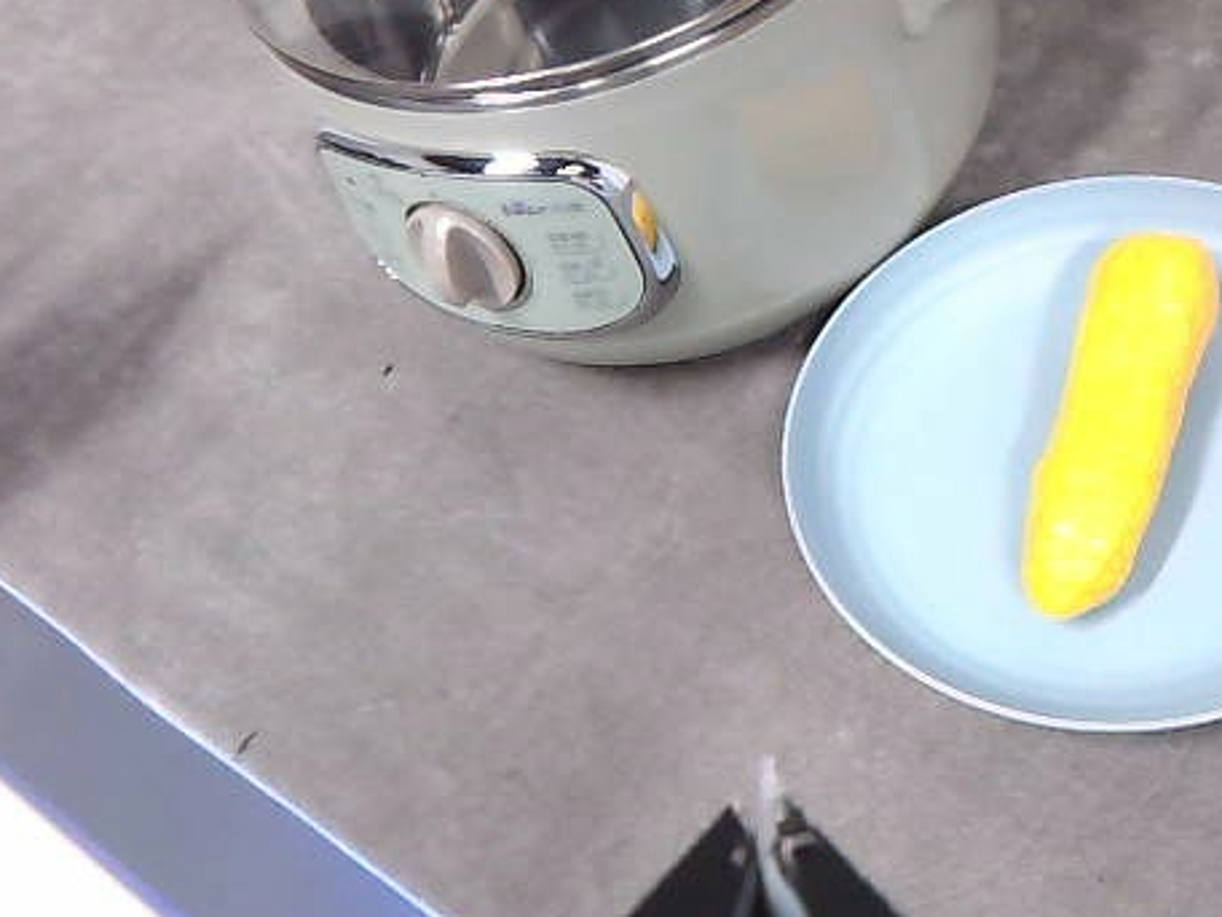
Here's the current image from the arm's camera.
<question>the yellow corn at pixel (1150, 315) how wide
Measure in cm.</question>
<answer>About 3.3 centimeters.</answer>
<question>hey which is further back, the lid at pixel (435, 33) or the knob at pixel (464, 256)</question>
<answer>The lid.</answer>
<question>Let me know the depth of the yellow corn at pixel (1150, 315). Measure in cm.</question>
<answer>About 36.4 centimeters.</answer>
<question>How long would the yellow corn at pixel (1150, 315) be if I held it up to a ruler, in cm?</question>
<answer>About 12.5 centimeters.</answer>
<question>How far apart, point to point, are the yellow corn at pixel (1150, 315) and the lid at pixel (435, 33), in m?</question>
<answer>About 0.279 meters.</answer>
